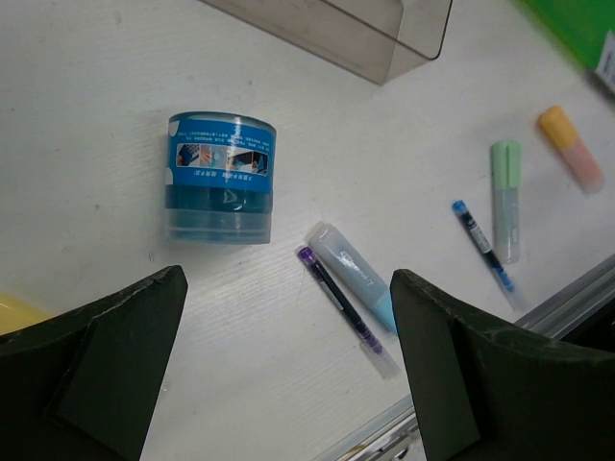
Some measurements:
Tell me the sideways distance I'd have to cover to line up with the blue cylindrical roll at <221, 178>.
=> Left: 3.7 centimeters.
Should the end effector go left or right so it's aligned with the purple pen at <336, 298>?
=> Right.
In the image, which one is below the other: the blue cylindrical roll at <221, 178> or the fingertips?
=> The fingertips.
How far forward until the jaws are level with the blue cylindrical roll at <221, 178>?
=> 6.8 centimeters.
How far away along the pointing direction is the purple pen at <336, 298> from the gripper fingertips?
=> 6.7 centimeters.
